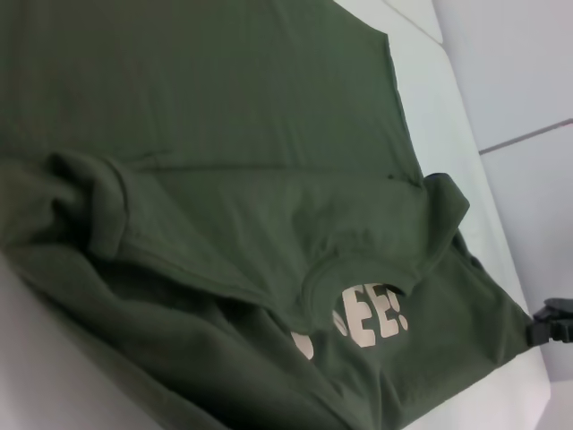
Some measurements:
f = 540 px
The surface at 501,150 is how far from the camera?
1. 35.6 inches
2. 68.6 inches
1
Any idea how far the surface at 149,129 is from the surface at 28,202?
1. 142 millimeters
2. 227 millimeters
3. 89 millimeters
3
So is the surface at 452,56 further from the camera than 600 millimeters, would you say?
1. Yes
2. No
1
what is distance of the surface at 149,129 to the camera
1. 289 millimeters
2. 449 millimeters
1
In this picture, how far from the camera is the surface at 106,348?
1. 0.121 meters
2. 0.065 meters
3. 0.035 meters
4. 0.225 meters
4
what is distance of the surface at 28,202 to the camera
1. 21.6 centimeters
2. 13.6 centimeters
1
